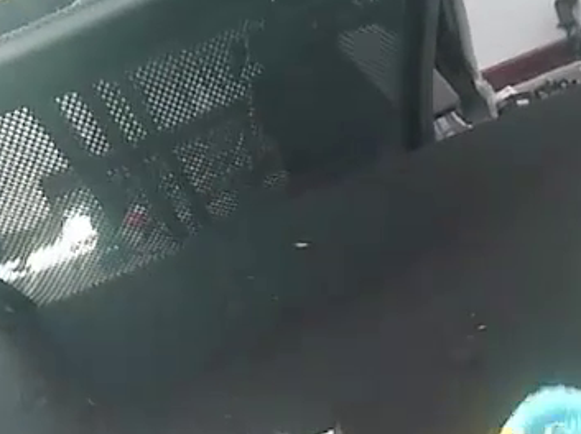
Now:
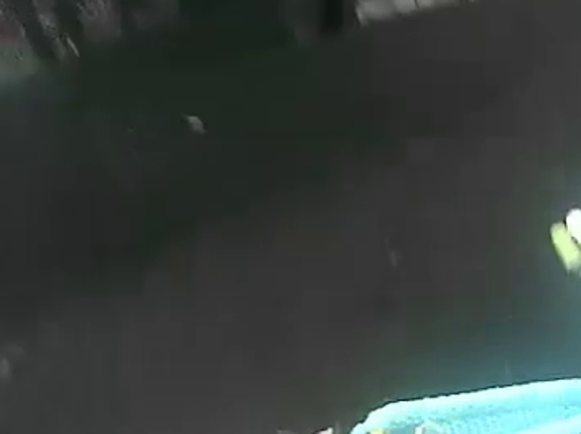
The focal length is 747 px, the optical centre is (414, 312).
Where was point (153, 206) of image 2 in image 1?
[271, 314]
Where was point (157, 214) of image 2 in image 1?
[274, 320]
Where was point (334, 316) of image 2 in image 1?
[433, 382]
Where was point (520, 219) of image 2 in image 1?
out of view
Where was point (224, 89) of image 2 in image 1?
[325, 214]
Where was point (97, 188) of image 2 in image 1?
[225, 307]
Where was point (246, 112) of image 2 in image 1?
[344, 228]
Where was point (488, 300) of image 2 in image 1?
[574, 348]
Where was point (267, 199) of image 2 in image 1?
[367, 294]
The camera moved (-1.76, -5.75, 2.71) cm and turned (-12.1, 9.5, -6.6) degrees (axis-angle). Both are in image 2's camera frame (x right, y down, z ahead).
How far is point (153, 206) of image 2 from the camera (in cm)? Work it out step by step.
In image 1: (271, 314)
Lens distortion: small
With the camera's turn undone = (271, 314) rotated by (12.1, -9.5, 6.6) degrees = (142, 125)
Disparity in y = 125 - 206 = -81 px
Pixels from centre = 125 - 312 = -187 px
Depth = (focal length · move down - pixels from centre · move ahead) / disparity = (747 · (-5.75) - (-187) · 2.71) / (-81) = (-4295.25 - (-506.77)) / (-81) = -3788.48 / (-81) = 46.8 cm
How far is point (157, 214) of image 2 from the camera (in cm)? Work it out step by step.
In image 1: (274, 320)
Lens distortion: small
With the camera's turn undone = (274, 320) rotated by (12.1, -9.5, 6.6) degrees = (145, 132)
Disparity in y = 132 - 214 = -82 px
Pixels from centre = 132 - 312 = -180 px
Depth = (focal length · move down - pixels from centre · move ahead) / disparity = (747 · (-5.75) - (-180) · 2.71) / (-82) = (-4295.25 - (-487.8)) / (-82) = -3807.45 / (-82) = 46.4 cm
